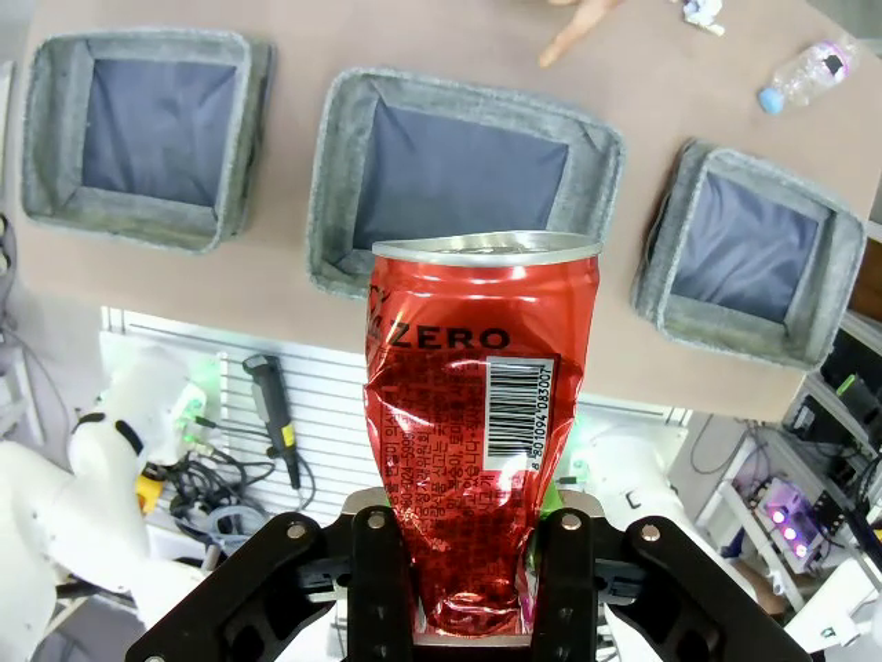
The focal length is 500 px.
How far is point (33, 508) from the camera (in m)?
0.405
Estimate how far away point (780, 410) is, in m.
0.674
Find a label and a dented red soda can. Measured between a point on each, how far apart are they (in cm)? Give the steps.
Label: at (518, 382), depth ≈ 9.5 cm
Dented red soda can: at (478, 317), depth ≈ 9.1 cm
Difference in the image plane ≈ 1.5 cm
Depth difference = 9.5 − 9.1 = 0.4 cm
Total distance = √(difference in the image plane² + depth difference²) = √(1.5² + 0.4²) = 1.6 cm
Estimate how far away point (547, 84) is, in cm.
47.5
